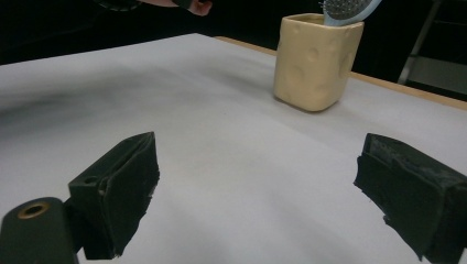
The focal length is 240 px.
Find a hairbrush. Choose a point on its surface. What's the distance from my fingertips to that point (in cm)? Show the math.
Where the fingertips would meet: pixel (251, 150), depth ≈ 11.2 cm
Hairbrush: pixel (346, 12), depth ≈ 29.2 cm
Forward = object depth − fingertip depth = 29.2 − 11.2 = 18.0 cm
Right of the fingertips ≈ 13.1 cm
Down from the fingertips ≈ -15.6 cm
Total distance = √(forward² + right² + down²) = √(18.0² + 13.1² + (-15.6)²) = 27.2 cm
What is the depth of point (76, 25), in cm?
29.3
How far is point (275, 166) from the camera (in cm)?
23.5
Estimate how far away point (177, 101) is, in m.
0.341
